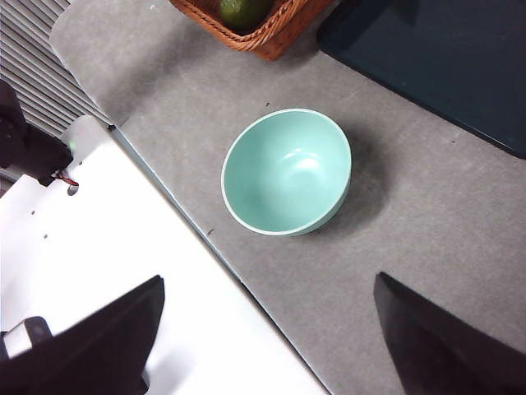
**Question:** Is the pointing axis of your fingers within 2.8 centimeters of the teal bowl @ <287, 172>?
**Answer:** no

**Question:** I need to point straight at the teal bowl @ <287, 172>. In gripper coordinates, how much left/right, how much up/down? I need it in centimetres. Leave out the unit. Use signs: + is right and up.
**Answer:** [1.8, -4.1]

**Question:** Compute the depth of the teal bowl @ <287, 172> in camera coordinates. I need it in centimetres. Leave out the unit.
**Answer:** 37.6

